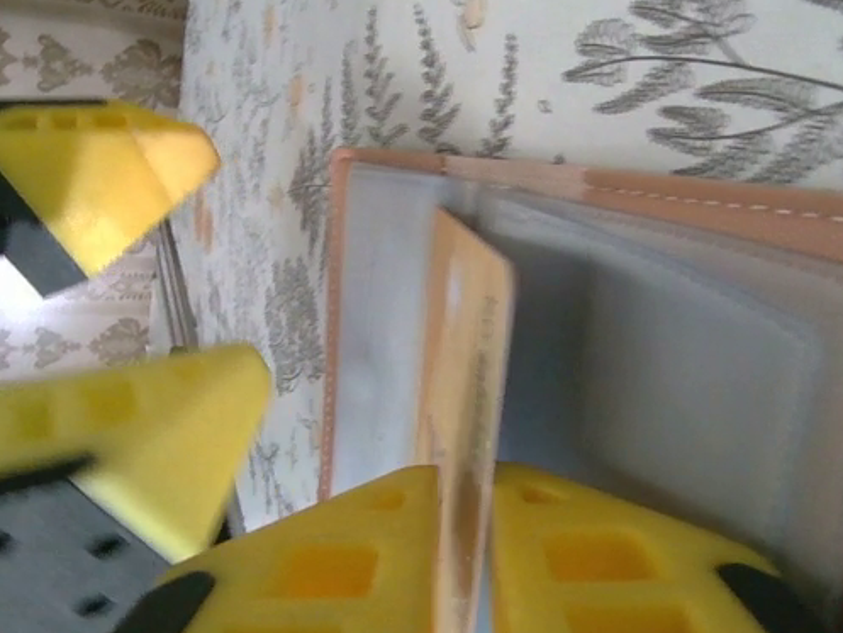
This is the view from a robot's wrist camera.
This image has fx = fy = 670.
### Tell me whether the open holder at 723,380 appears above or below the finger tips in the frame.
above

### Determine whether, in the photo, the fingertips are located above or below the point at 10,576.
above

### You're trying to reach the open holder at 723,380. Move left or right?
right

